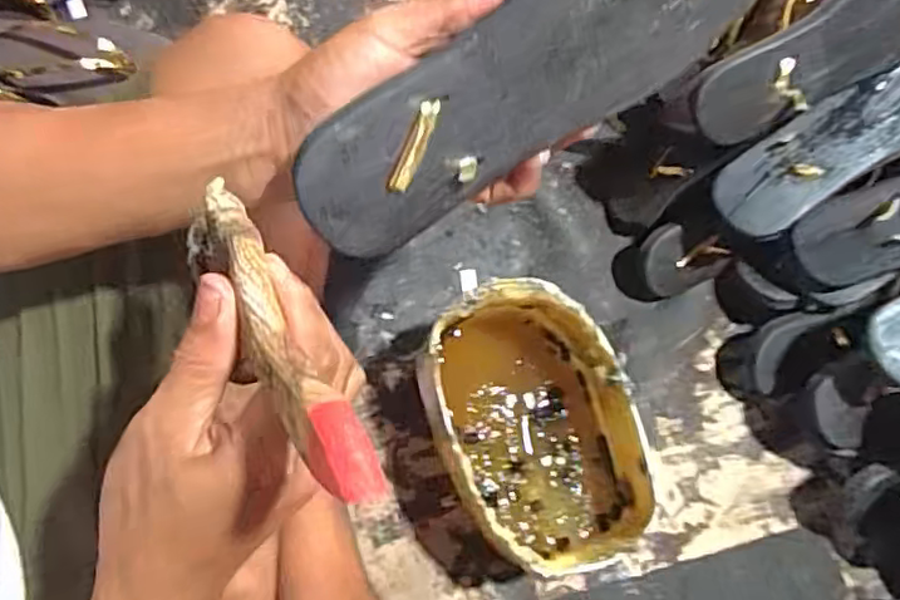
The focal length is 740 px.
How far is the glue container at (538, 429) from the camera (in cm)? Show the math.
Opposite edges: (489, 281), (587, 571)
True size ≈ 23.3 cm
Size in the image = √((587 − 489)² + (571 − 281)²) = 306 px
Distance from the camera = focal length × true size / size in the image = 740 × 23.3 / 306 = 56.3 cm
